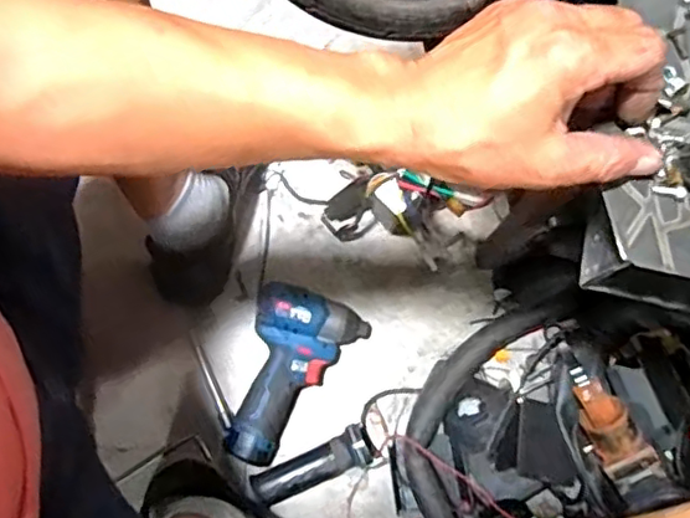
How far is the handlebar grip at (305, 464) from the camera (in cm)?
73.7
